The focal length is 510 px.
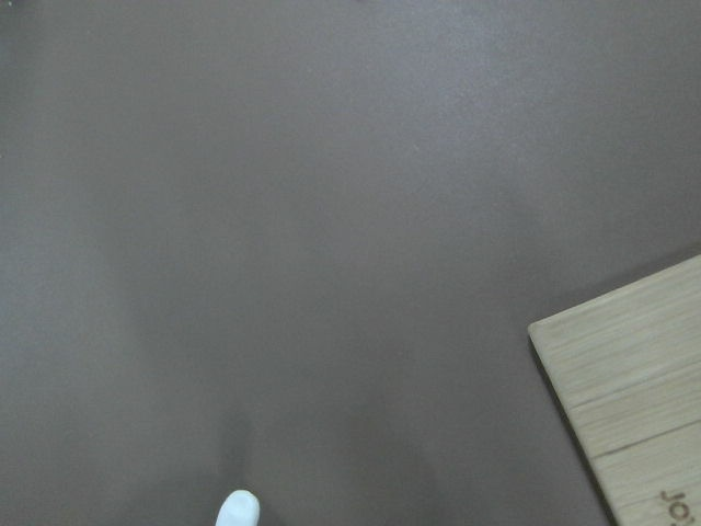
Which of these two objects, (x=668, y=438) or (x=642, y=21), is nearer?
(x=668, y=438)

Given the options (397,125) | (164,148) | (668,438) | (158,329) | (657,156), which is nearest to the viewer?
(668,438)

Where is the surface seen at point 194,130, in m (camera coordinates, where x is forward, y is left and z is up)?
(0.336, 0.105, 0.087)

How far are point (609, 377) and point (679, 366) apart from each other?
0.03 m

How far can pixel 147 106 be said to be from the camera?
0.35 metres

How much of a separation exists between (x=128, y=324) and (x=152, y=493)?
10.4 centimetres

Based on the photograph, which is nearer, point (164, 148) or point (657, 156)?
point (657, 156)

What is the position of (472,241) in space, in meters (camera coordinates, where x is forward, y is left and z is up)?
(0.275, -0.065, 0.011)

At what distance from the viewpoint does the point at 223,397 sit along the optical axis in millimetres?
300

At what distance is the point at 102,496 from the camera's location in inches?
12.27

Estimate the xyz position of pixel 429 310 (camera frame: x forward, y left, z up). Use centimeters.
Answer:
(27.5, -4.2, -2.7)

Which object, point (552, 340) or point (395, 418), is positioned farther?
point (395, 418)

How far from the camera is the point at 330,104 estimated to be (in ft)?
1.02

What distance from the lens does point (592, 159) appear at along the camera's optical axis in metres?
0.27

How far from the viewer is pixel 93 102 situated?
365mm

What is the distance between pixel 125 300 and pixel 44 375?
0.08 m

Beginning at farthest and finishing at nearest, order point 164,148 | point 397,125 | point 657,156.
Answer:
point 164,148, point 397,125, point 657,156

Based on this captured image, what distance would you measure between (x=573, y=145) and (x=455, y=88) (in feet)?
0.24

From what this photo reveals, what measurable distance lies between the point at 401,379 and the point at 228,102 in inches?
8.20

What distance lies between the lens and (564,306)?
0.26 meters

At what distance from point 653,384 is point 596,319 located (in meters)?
0.04

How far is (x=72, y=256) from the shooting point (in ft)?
1.14

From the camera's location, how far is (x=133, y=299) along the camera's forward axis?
0.33 metres
